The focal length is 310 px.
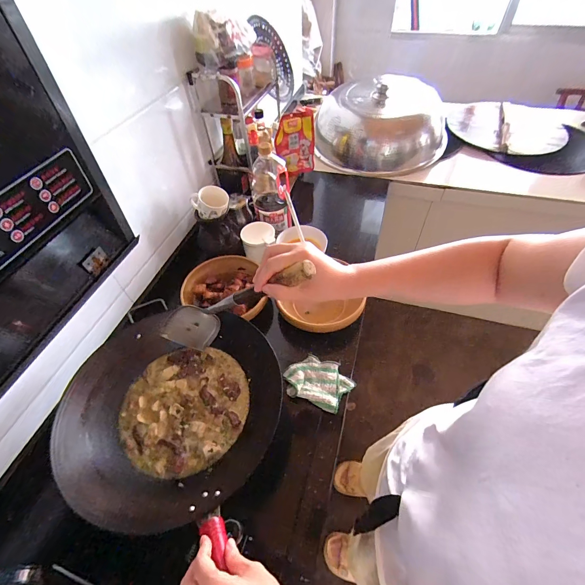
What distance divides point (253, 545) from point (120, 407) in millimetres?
943

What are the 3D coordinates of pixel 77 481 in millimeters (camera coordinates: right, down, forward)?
(-320, 282, 454)

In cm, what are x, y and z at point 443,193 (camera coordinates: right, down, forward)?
(58.1, -38.1, 117.3)

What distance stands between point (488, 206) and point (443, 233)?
0.655 feet

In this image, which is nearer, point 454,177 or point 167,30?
point 167,30

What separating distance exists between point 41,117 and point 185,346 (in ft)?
1.42

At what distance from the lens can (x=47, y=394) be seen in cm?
64.9

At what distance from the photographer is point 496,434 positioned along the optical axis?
0.822 ft

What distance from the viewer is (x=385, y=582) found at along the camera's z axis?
432 mm

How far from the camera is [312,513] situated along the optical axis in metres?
1.22

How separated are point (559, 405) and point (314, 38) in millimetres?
2616

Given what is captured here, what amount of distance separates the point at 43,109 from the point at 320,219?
106.7cm

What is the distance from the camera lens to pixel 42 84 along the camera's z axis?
42.0 centimetres

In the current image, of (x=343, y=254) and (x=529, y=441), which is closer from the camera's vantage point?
(x=529, y=441)

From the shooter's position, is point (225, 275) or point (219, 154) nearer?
point (225, 275)

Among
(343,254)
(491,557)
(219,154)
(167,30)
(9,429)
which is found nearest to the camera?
(491,557)

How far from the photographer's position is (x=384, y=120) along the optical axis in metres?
1.15

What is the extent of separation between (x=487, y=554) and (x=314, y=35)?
2717mm

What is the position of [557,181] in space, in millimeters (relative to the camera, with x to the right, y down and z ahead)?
(1021, -426, 1173)

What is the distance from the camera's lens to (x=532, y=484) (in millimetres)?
208

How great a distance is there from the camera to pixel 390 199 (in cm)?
122.2

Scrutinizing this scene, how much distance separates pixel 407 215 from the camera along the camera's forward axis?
128.1 centimetres

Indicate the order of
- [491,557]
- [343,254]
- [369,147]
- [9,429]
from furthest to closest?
[343,254] > [369,147] > [9,429] > [491,557]
